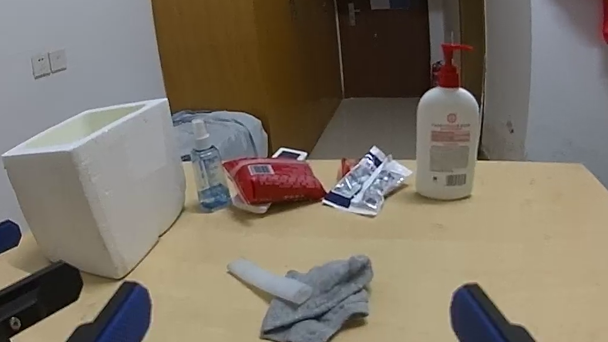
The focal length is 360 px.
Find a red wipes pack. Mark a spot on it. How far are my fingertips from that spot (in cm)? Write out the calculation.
Where the fingertips would meet: pixel (303, 280), depth ≈ 12.9 cm
Red wipes pack: pixel (261, 180), depth ≈ 44.6 cm
Forward = object depth - fingertip depth = 44.6 - 12.9 = 31.7 cm
Right of the fingertips ≈ -4.9 cm
Down from the fingertips ≈ -3.7 cm
Total distance = sqrt(forward^2 + right^2 + down^2) = sqrt(31.7^2 + (-4.9)^2 + (-3.7)^2) = 32.3 cm
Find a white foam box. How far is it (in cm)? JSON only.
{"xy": [98, 185], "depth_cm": 32.7}
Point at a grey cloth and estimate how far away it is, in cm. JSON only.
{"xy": [339, 284], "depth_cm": 30.2}
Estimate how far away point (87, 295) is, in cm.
33.9
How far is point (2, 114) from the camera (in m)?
0.911
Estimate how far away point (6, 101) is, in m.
0.921
